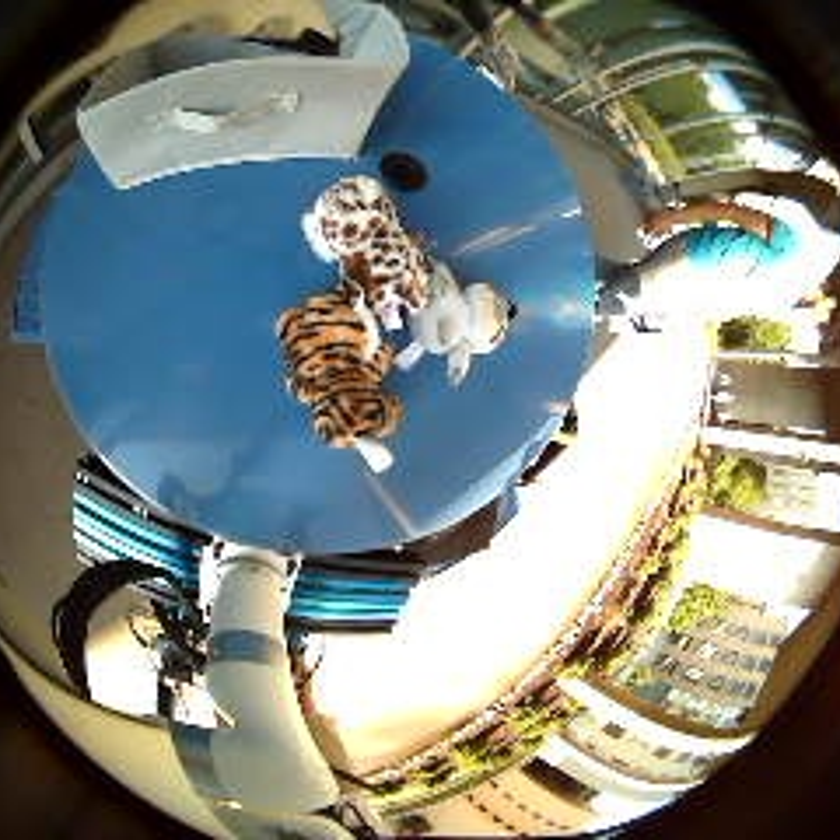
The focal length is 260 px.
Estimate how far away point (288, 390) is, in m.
0.275
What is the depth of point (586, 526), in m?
2.681
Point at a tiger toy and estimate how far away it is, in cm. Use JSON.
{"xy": [337, 355], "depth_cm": 23.0}
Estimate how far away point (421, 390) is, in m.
0.348
